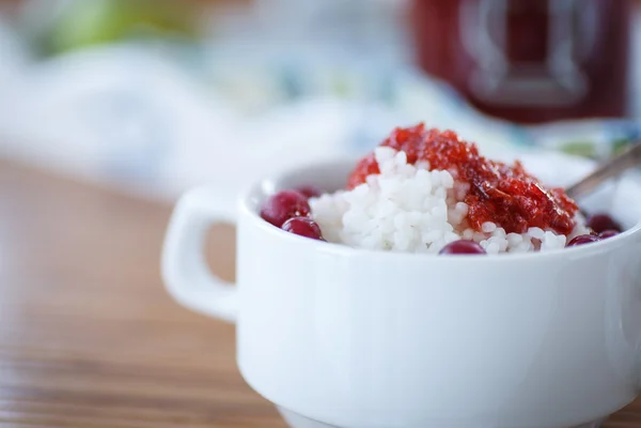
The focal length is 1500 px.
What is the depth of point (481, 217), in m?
0.391
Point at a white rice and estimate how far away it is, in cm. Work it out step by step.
Position in the image: (417, 214)
Opposite edges: (312, 199), (588, 231)
Apparent size = sqrt((588 - 312)^2 + (231 - 199)^2) = 278 px
Real size: about 7.3 cm
Distance = focal length * real size / apparent size = 1500 * 7.3 / 278 = 39.4 cm
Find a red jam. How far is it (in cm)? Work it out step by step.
Position in the image: (483, 180)
Opposite edges: (385, 141), (573, 220)
Apparent size = sqrt((573 - 385)^2 + (220 - 141)^2) = 204 px
Real size: about 5.5 cm
Distance = focal length * real size / apparent size = 1500 * 5.5 / 204 = 40.4 cm
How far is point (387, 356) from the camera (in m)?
0.366
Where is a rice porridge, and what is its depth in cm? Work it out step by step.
Position in the image: (437, 204)
Opposite edges: (270, 198), (620, 227)
Apparent size = sqrt((620 - 270)^2 + (227 - 198)^2) = 351 px
Real size: about 9.3 cm
Distance = focal length * real size / apparent size = 1500 * 9.3 / 351 = 39.7 cm
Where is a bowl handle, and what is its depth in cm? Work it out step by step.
Position in the image: (191, 256)
Opposite edges: (191, 189), (202, 312)
Apparent size = sqrt((202 - 191)^2 + (312 - 189)^2) = 123 px
Real size: about 3.6 cm
Distance = focal length * real size / apparent size = 1500 * 3.6 / 123 = 43.9 cm
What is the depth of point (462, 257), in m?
0.357
